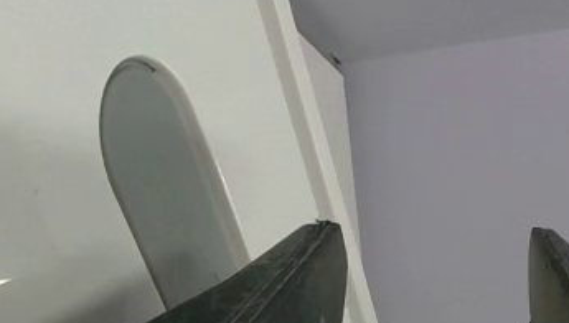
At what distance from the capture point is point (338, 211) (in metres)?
0.26

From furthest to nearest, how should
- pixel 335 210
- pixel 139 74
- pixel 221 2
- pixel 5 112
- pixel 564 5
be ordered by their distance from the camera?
1. pixel 564 5
2. pixel 335 210
3. pixel 221 2
4. pixel 139 74
5. pixel 5 112

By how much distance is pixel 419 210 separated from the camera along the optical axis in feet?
3.19

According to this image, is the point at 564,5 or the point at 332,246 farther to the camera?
the point at 564,5

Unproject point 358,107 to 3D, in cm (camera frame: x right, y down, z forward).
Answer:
(10.7, -7.6, 102.0)

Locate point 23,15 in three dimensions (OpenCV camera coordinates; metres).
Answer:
(-0.042, -0.025, 0.133)

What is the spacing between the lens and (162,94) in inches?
6.71

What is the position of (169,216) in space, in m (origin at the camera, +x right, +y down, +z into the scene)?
(-0.024, 0.012, 0.167)

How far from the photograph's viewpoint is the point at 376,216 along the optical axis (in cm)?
99.0

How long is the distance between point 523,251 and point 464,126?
191 millimetres

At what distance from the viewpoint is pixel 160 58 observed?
0.17m

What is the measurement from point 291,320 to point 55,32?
70mm

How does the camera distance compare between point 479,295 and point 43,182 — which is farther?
point 479,295

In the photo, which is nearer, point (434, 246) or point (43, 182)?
point (43, 182)

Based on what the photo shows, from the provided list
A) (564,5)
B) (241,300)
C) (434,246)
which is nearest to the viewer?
(241,300)

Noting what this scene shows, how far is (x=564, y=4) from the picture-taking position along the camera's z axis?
2.822 feet

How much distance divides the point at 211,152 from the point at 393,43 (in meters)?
0.82

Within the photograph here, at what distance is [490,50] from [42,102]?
2.993ft

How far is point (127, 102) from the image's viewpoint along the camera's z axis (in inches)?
6.19

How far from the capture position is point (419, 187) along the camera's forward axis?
97.8 centimetres

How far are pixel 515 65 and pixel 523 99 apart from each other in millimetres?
51

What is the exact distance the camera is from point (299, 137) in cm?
24.5

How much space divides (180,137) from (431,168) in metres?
0.83
